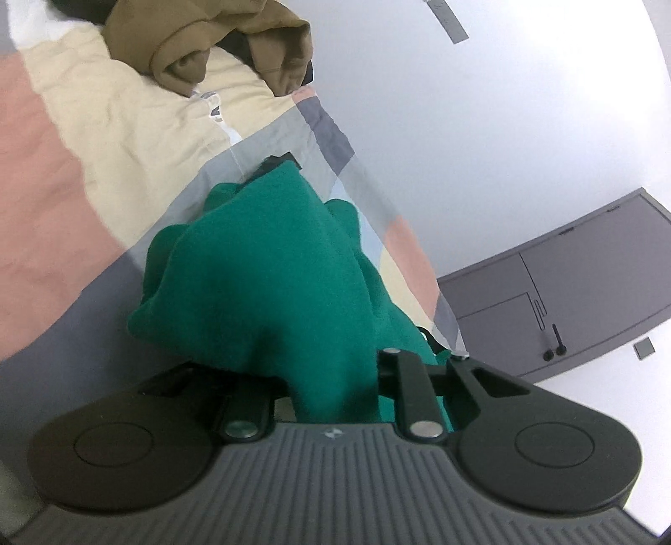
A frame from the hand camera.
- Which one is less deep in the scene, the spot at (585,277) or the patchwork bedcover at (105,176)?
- the patchwork bedcover at (105,176)
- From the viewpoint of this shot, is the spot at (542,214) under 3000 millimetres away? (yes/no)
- yes
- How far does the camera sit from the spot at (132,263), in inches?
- approximately 7.8 inches
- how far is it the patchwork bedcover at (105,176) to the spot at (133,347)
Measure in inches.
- approximately 5.5 inches
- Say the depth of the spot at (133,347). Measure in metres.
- approximately 0.175 metres
